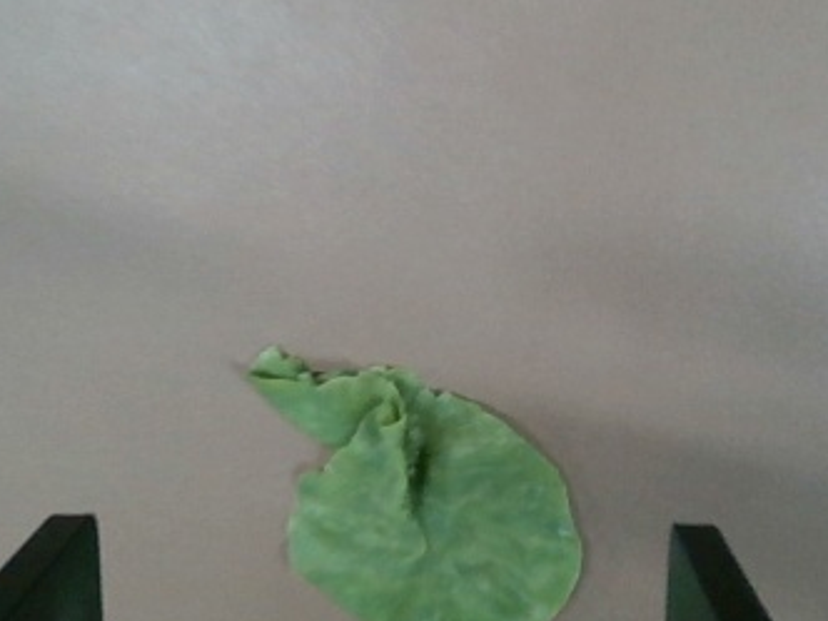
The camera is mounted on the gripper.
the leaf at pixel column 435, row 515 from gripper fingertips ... 21.9 centimetres
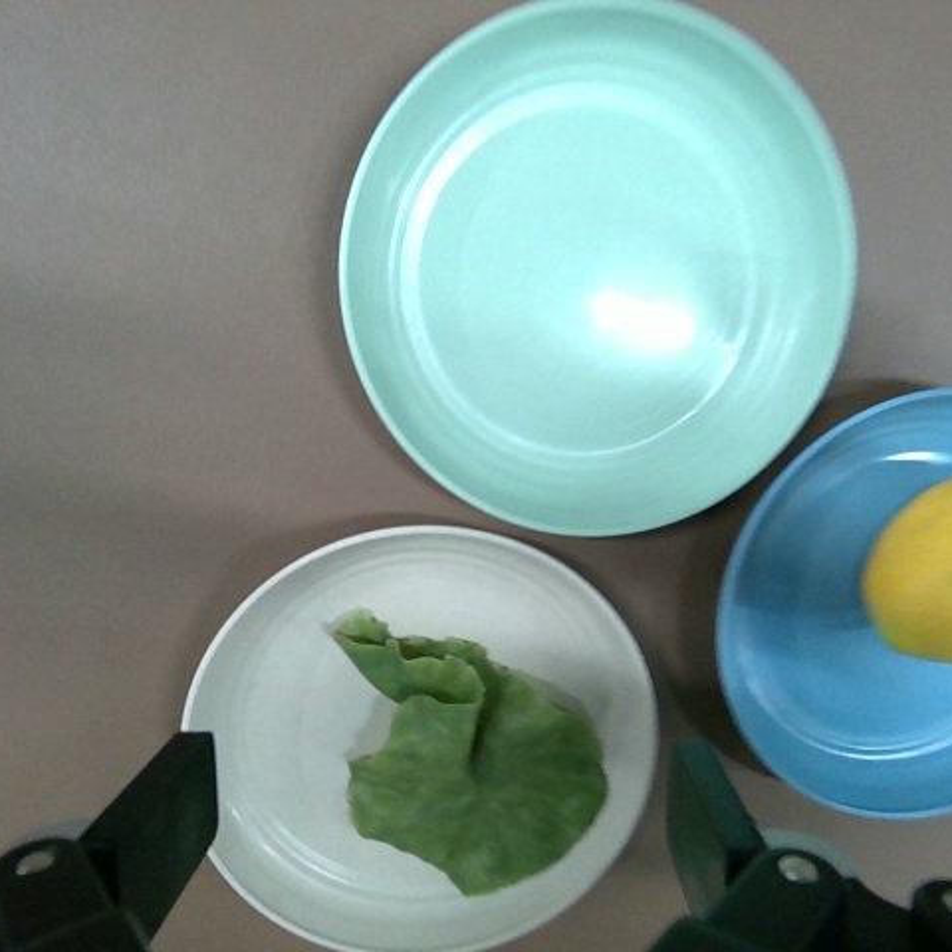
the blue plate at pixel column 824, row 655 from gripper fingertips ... 23.9 centimetres
